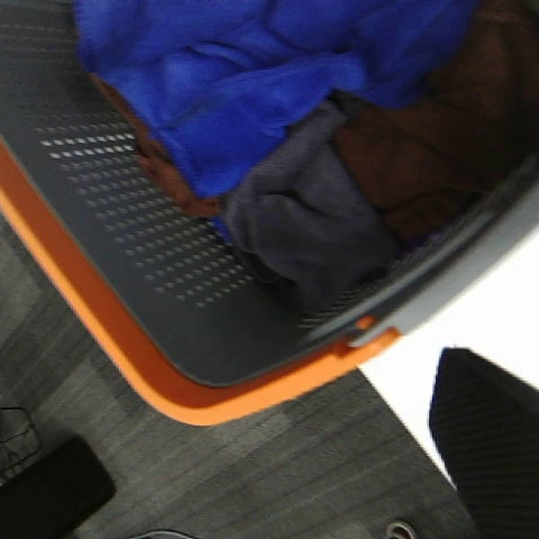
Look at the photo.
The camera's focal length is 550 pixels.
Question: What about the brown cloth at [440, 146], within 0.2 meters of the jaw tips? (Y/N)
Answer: N

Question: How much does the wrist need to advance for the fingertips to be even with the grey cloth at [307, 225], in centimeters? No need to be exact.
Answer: That'd be 23 centimeters.

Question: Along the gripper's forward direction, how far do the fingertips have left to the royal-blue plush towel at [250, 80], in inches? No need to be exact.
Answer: About 10 inches along the axis.

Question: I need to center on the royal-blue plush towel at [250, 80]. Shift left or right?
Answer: Right!

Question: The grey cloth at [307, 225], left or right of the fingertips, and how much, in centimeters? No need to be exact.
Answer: 6 centimeters to the right to line up with the grey cloth at [307, 225].

